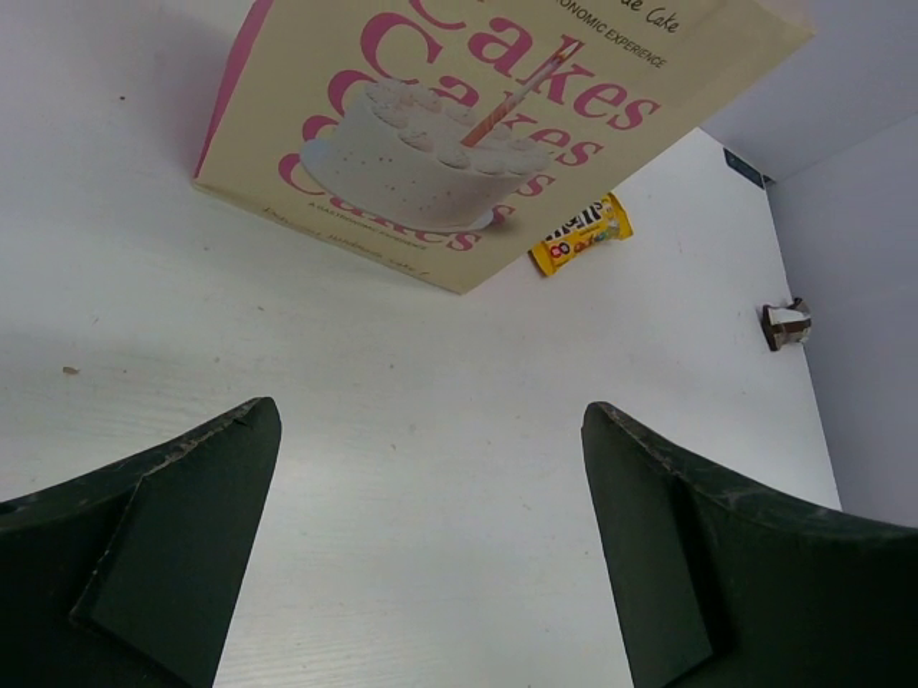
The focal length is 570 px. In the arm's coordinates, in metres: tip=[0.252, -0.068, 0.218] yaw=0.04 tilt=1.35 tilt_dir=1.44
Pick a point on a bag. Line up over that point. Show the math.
Bag: pixel (581, 234)
Going straight down, the gripper lands at: (217, 501)
Error right in the picture ~ 0.276 m
Error up in the picture ~ 0.264 m
Picture right, in the arm's axes = (cos(yaw), sin(yaw)) = (cos(0.04), sin(0.04)) = (0.999, 0.040)
Picture up, in the arm's axes = (-sin(yaw), cos(yaw)) = (-0.040, 0.999)
Move = error right * picture right + error up * picture up = 0.276 * (0.999, 0.040) + 0.264 * (-0.040, 0.999) = (0.265, 0.275) m
Target = tip + move = (0.252, -0.068) + (0.265, 0.275) = (0.517, 0.207) m
Distance to move = sqrt(0.265**2 + 0.275**2) = 0.382 m
Lined up before the move (within 0.02 m)? 0.382 >= 0.02, so no
